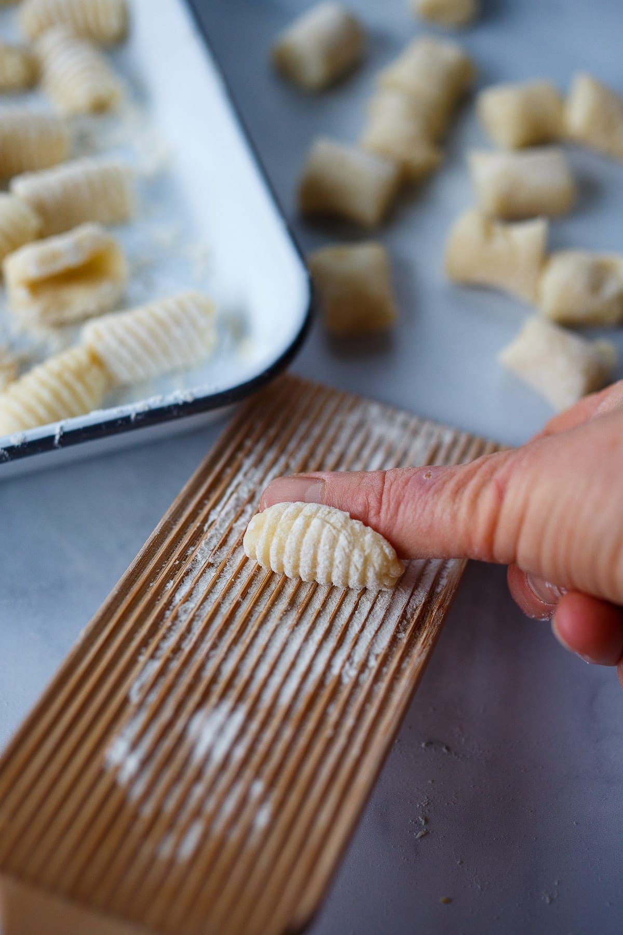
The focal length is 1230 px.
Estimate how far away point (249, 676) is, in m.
0.246
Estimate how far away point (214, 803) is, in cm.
22.9
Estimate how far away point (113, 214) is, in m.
0.330
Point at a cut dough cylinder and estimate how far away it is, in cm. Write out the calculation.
Position in the image: (321, 546)
Edges: (246, 528), (404, 569)
Size in the image = √((404 - 246)² + (569 - 528)²) = 163 px
Actual size ≈ 3.3 cm
Depth = focal length · actual size / size in the image = 1230 · 3.3 / 163 = 24.9 cm
